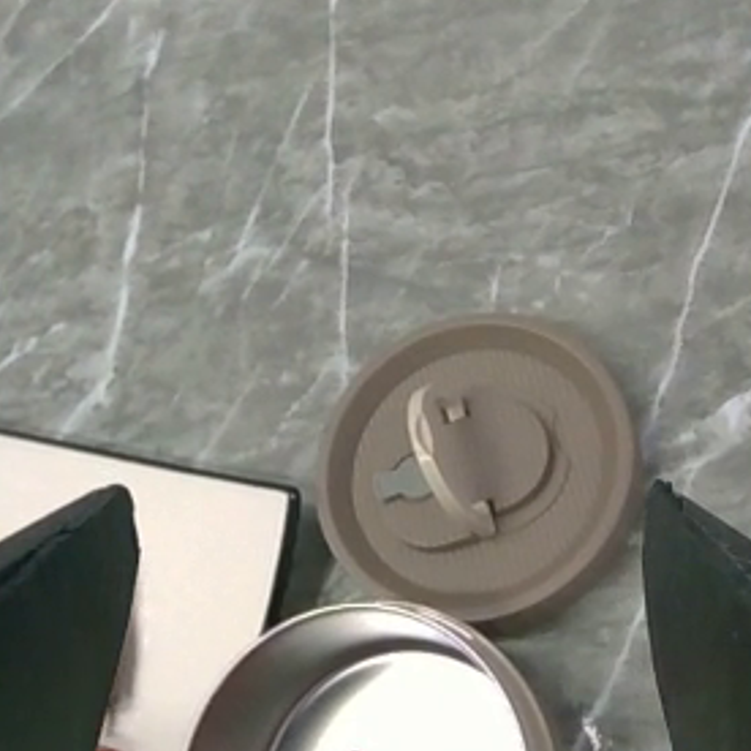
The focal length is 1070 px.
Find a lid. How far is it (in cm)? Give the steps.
Pixel: (482, 458)
Edge pixels: (322, 469), (638, 469)
Span in pixels = 638 - 322 = 316 px
Real span ≈ 11.3 cm
Distance from the camera = focal length * real span / span in pixels = 1070 * 11.3 / 316 = 38.3 cm
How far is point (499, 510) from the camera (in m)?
0.36
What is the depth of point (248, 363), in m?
0.44
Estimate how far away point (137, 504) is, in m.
0.41
